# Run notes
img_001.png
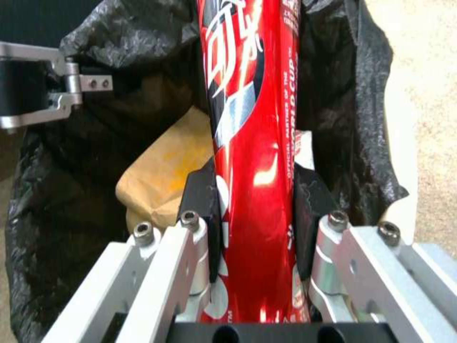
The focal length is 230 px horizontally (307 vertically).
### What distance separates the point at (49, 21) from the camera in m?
0.364

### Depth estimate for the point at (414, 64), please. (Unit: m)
0.644

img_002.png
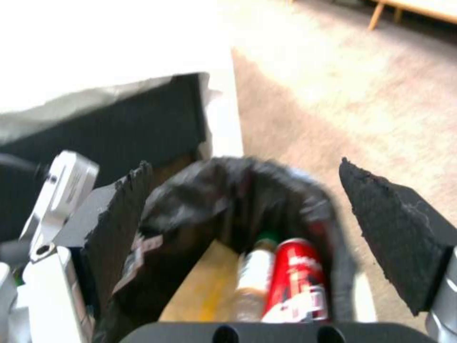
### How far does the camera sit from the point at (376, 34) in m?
1.351

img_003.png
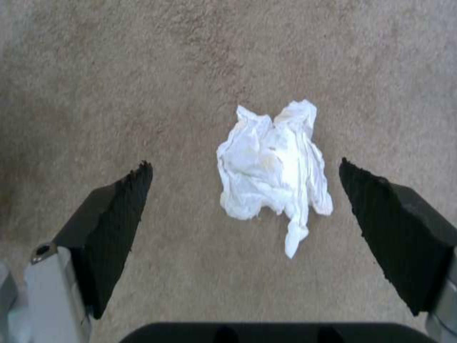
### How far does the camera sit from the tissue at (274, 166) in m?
0.216

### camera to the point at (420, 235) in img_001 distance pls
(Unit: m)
0.434

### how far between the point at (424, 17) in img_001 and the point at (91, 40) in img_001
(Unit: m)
0.961

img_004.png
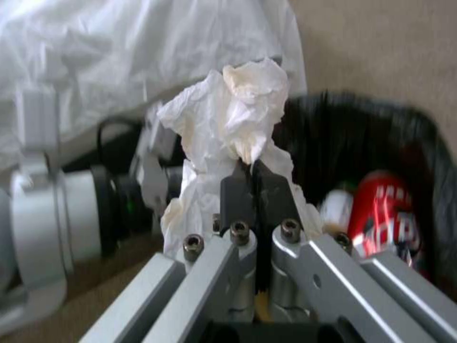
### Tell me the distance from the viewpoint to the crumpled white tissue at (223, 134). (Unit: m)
0.131

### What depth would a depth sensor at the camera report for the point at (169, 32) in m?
0.453

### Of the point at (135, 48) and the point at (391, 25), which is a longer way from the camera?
point at (391, 25)

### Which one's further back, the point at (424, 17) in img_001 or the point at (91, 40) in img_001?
point at (424, 17) in img_001

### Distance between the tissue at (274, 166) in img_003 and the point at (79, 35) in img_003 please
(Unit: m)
0.266

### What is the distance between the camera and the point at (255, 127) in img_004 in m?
0.131

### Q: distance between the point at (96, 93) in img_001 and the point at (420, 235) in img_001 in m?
0.551

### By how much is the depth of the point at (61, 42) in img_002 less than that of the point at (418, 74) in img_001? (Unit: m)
0.245

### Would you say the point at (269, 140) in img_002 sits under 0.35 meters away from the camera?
No.

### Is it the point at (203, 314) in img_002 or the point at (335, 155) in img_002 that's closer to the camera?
point at (203, 314) in img_002

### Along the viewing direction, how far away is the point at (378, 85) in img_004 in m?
0.857

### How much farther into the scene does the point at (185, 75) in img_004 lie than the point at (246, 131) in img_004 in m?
0.327

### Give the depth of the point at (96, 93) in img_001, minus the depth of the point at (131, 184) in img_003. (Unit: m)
0.121

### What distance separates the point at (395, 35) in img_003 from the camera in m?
0.232

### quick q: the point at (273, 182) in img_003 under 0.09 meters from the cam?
No.

